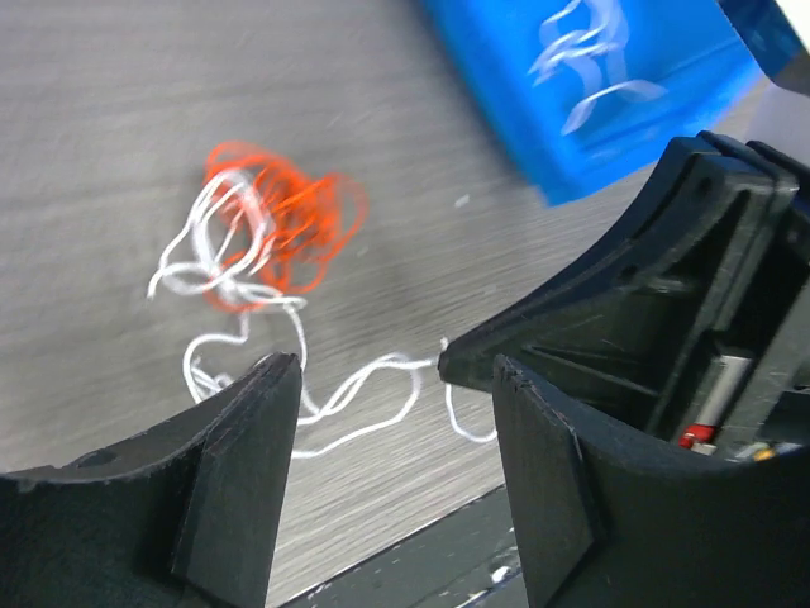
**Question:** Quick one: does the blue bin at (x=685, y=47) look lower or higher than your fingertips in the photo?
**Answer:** higher

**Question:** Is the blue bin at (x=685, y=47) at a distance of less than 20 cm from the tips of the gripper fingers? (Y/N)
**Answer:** N

